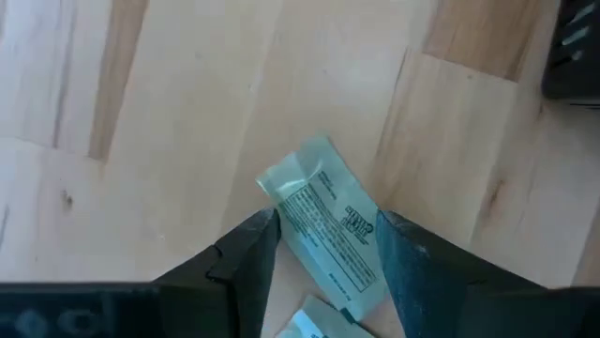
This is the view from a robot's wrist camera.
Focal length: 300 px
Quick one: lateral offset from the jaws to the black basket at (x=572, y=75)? Right 2.8 inches
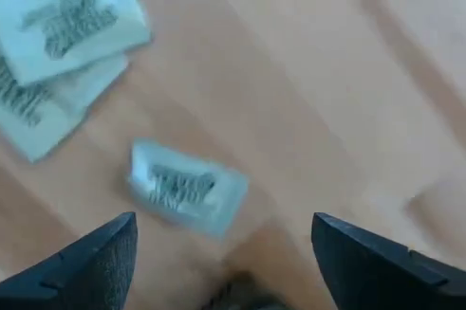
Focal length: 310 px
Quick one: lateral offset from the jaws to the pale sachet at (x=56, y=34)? Left 2.9 inches
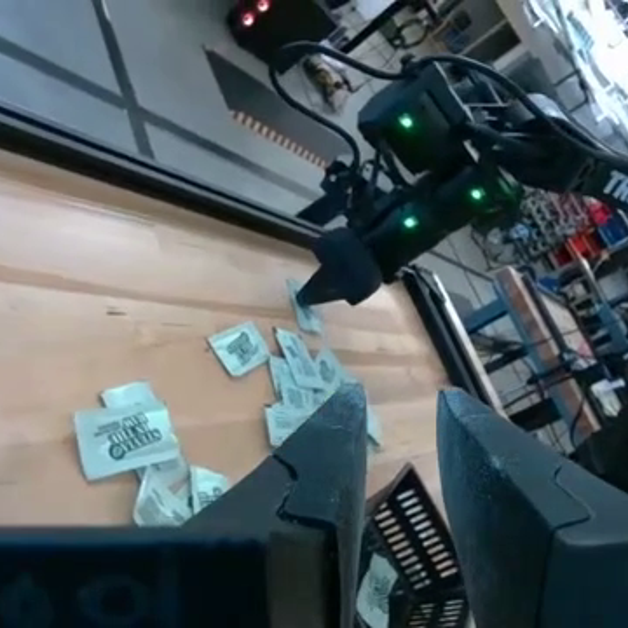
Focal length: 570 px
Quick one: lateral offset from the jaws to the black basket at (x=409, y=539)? Right 1.2 inches
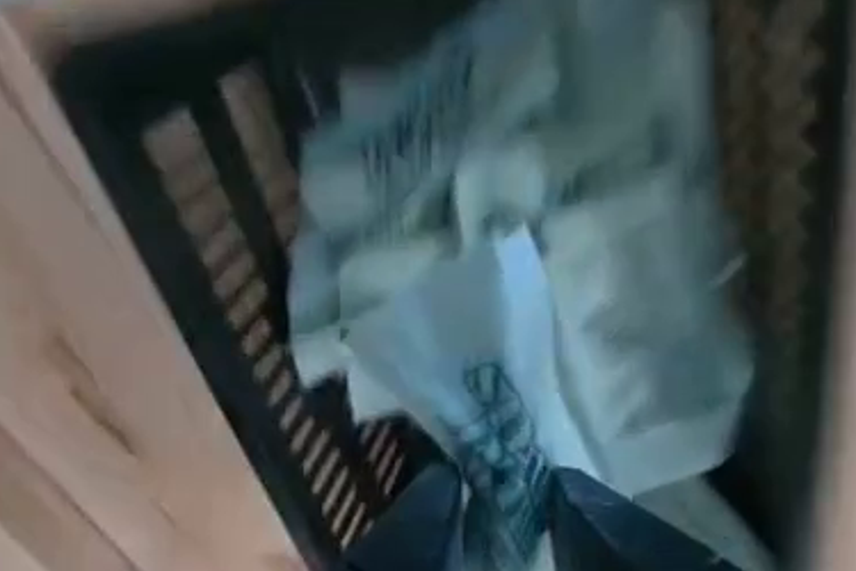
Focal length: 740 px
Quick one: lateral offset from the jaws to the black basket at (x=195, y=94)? Left 2.2 inches
